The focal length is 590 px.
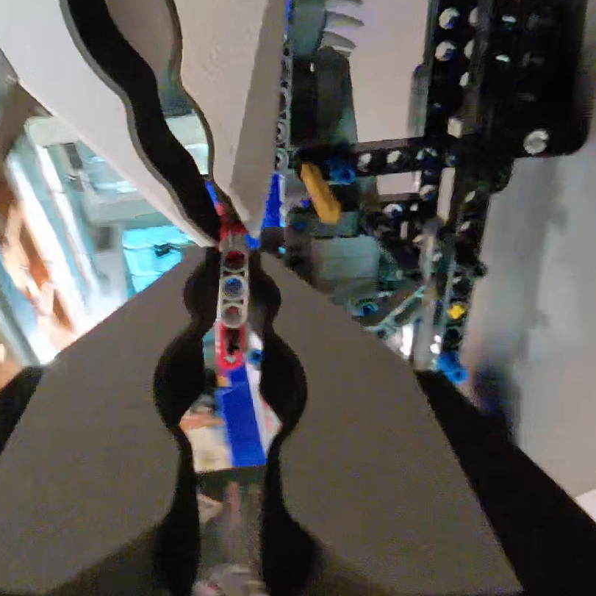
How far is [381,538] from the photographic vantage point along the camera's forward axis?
7.1 centimetres

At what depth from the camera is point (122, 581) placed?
2.51 inches

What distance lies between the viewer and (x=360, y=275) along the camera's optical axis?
191 millimetres

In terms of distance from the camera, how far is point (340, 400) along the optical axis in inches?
3.58

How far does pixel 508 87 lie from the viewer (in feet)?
0.48

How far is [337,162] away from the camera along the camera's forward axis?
0.16 metres

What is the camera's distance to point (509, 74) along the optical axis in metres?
0.15

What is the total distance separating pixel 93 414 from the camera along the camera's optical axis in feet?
0.28

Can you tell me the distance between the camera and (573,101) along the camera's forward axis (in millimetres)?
153

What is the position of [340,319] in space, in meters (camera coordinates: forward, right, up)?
(0.111, 0.007, -0.004)
